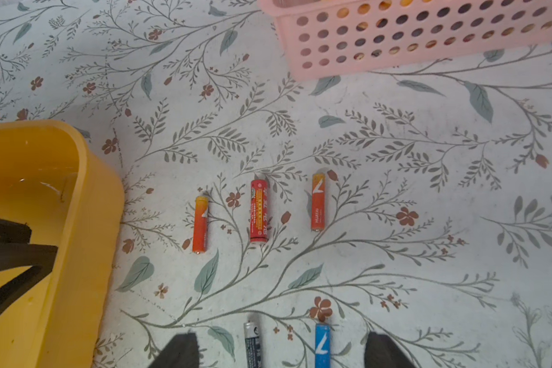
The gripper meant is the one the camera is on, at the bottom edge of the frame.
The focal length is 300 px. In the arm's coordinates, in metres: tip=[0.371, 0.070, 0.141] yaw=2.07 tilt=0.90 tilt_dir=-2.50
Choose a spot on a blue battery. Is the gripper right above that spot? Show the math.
Blue battery: pixel (321, 363)
Going straight down, the gripper lands at: (314, 339)
Error right in the picture ≈ 0.003 m
Error up in the picture ≈ -0.013 m
Picture right, in the arm's axes = (cos(yaw), sin(yaw)) = (cos(2.07), sin(2.07)) = (-0.479, 0.878)
Picture up, in the arm's axes = (-sin(yaw), cos(yaw)) = (-0.878, -0.479)
Move = error right × picture right + error up × picture up = 0.003 × (-0.479, 0.878) + (-0.013) × (-0.878, -0.479) = (0.010, 0.009) m
Goal = tip + move = (0.371, 0.070) + (0.010, 0.009) = (0.381, 0.079) m
Distance to move = √(0.010² + 0.009²) = 0.013 m
Lined up (within 0.02 m)? 0.013 < 0.02, so yes
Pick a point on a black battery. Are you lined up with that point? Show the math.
Black battery: pixel (253, 359)
Going straight down, the gripper lands at: (314, 339)
Error right in the picture ≈ -0.042 m
Error up in the picture ≈ -0.011 m
Picture right, in the arm's axes = (cos(yaw), sin(yaw)) = (cos(2.07), sin(2.07)) = (-0.479, 0.878)
Picture up, in the arm's axes = (-sin(yaw), cos(yaw)) = (-0.878, -0.479)
Move = error right × picture right + error up × picture up = -0.042 × (-0.479, 0.878) + (-0.011) × (-0.878, -0.479) = (0.030, -0.032) m
Goal = tip + move = (0.371, 0.070) + (0.030, -0.032) = (0.401, 0.038) m
Distance to move = √(0.030² + (-0.032)²) = 0.044 m
Lined up (within 0.02 m)? 0.044 ≥ 0.02, so no
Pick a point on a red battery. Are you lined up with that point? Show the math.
Red battery: pixel (260, 210)
Going straight down, the gripper lands at: (314, 339)
Error right in the picture ≈ -0.039 m
Error up in the picture ≈ 0.086 m
Picture right, in the arm's axes = (cos(yaw), sin(yaw)) = (cos(2.07), sin(2.07)) = (-0.479, 0.878)
Picture up, in the arm's axes = (-sin(yaw), cos(yaw)) = (-0.878, -0.479)
Move = error right × picture right + error up × picture up = -0.039 × (-0.479, 0.878) + 0.086 × (-0.878, -0.479) = (-0.057, -0.075) m
Goal = tip + move = (0.371, 0.070) + (-0.057, -0.075) = (0.314, -0.005) m
Distance to move = √((-0.057)² + (-0.075)²) = 0.094 m
Lined up (within 0.02 m)? 0.094 ≥ 0.02, so no
